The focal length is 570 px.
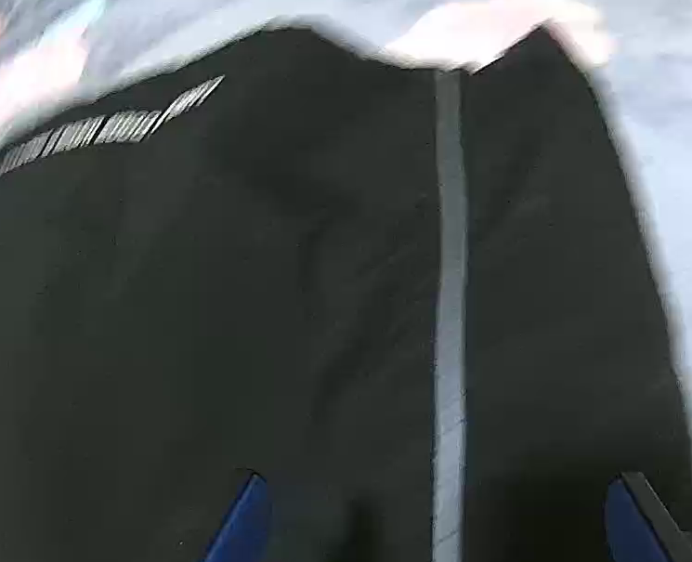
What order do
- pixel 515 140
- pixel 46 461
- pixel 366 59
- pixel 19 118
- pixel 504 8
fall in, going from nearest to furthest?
1. pixel 46 461
2. pixel 515 140
3. pixel 366 59
4. pixel 504 8
5. pixel 19 118

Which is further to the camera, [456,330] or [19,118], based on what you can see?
[19,118]

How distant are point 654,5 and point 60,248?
0.44 meters

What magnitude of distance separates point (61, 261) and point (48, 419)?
76 millimetres

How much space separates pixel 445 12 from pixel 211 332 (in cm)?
34.6

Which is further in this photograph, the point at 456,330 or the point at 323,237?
the point at 323,237

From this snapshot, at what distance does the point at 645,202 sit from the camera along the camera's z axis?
26.9 cm

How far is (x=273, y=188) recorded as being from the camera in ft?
0.80

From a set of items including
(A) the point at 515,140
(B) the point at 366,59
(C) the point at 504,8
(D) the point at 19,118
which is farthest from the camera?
(D) the point at 19,118

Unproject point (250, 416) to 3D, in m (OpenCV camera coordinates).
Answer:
(-0.035, 0.047, 0.196)

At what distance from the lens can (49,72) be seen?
0.59 metres

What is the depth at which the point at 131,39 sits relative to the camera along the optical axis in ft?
1.87

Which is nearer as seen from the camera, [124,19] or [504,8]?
[504,8]

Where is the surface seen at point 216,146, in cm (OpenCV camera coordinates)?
(-6.0, -6.2, 25.4)

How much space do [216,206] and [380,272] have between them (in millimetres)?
76

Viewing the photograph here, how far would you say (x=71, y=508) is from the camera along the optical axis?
0.18 m

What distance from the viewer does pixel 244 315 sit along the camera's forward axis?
21.5 cm

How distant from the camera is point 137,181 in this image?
10.16 inches

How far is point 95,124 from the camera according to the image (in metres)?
0.30

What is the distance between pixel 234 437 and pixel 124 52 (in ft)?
1.70

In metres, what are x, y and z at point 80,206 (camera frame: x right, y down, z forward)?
(-0.133, -0.038, 0.260)

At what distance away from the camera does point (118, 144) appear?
0.920 feet

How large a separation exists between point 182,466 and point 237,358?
45 mm
